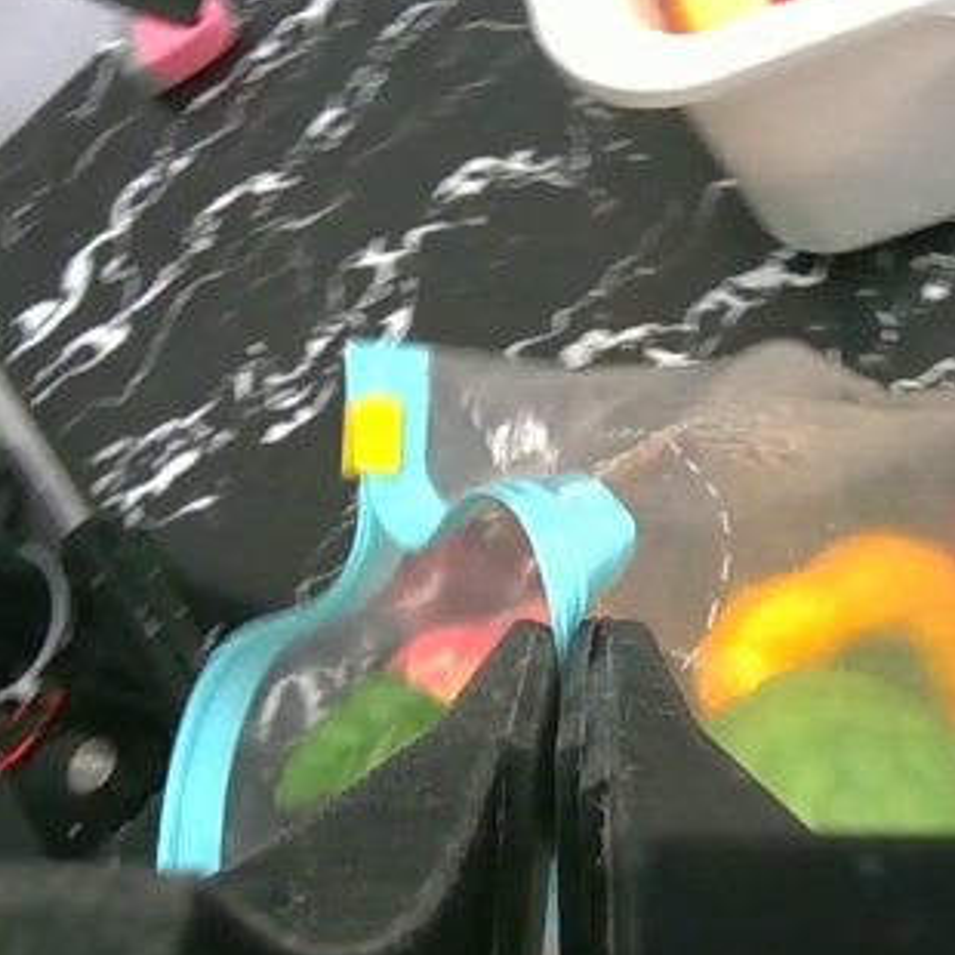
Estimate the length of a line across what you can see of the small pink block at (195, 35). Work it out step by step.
True size: about 5.3 cm
Endpoints: (133, 62), (235, 18)
Size in the image = sqrt((235 - 133)^2 + (62 - 18)^2) = 111 px
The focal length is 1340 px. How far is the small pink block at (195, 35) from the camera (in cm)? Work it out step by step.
Distance from the camera = focal length * true size / size in the image = 1340 * 5.3 / 111 = 64.0 cm
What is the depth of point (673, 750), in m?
0.102
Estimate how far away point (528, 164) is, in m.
0.551
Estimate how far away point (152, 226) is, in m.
0.618
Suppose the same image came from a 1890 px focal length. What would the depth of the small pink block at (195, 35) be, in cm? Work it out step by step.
Distance from the camera = focal length * true size / size in the image = 1890 * 5.3 / 111 = 90.2 cm
